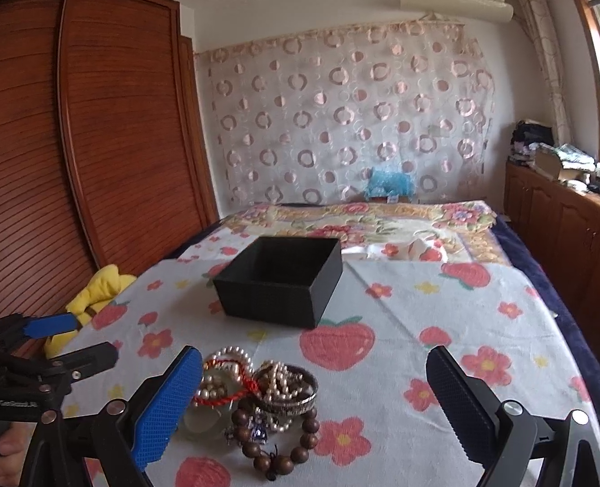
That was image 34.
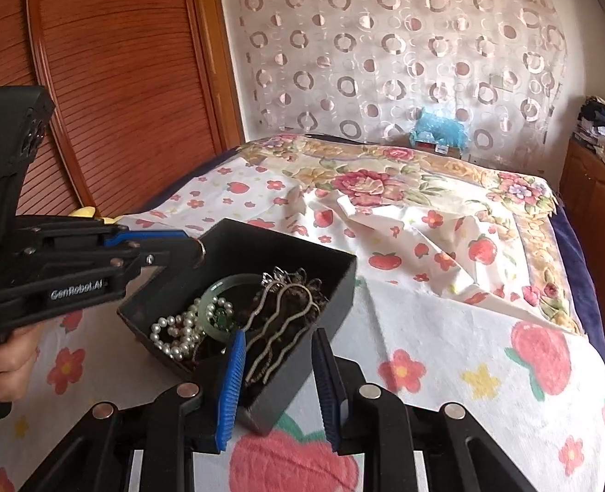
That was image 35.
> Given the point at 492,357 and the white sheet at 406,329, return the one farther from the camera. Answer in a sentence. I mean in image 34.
The white sheet at 406,329 lies farther out.
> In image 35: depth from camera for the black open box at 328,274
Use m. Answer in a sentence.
It's 0.209 m away.
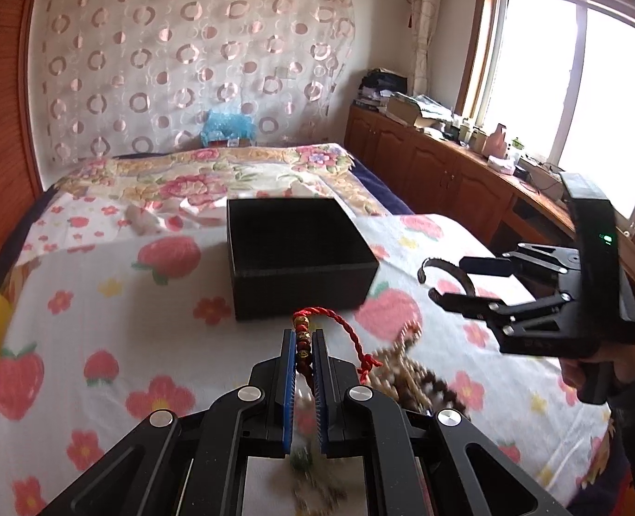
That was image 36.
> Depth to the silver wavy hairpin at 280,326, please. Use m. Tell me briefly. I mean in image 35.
About 0.198 m.
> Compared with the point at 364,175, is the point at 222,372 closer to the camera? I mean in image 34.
yes
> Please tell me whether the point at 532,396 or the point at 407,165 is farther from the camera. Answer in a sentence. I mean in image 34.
The point at 407,165, it's more distant.
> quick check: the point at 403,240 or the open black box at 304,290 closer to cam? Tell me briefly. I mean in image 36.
Going with the open black box at 304,290.
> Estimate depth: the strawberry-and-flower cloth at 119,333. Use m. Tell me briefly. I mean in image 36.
Estimated at 0.202 m.
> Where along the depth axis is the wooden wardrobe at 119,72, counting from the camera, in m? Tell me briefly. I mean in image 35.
Around 0.678 m.
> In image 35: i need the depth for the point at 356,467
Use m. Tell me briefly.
Roughly 0.129 m from the viewpoint.
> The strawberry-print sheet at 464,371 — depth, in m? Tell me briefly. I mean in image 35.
About 0.171 m.
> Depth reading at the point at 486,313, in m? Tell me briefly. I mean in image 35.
About 0.208 m from the camera.
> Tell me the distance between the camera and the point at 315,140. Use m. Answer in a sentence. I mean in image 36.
That's 2.163 m.
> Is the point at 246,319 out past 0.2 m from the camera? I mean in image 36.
yes
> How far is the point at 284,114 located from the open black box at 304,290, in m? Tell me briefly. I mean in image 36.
Roughly 2.028 m.
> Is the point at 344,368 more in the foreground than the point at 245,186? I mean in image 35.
yes
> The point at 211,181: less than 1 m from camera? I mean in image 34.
no
